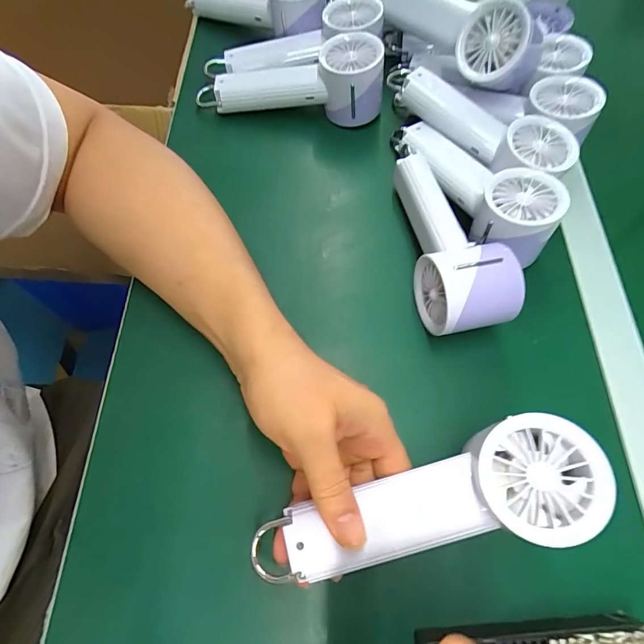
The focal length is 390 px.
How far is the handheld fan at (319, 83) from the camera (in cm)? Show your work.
Edge pixels: (197, 94), (382, 94)
Actual span ~ 18.7 cm
Span in the image = 382 - 197 = 185 px
Distance from the camera = focal length * actual span / span in the image = 390 * 18.7 / 185 = 39.4 cm
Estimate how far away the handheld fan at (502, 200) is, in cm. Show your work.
Edge pixels: (390, 139), (557, 227)
Actual span ~ 17.5 cm
Span in the image = sqrt((557 - 390)**2 + (227 - 139)**2) = 189 px
Distance from the camera = focal length * actual span / span in the image = 390 * 17.5 / 189 = 36.1 cm
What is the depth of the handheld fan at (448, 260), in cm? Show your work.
Edge pixels: (416, 153), (452, 334)
Actual span ~ 15.4 cm
Span in the image = sqrt((452 - 416)**2 + (334 - 153)**2) = 185 px
Distance from the camera = focal length * actual span / span in the image = 390 * 15.4 / 185 = 32.5 cm
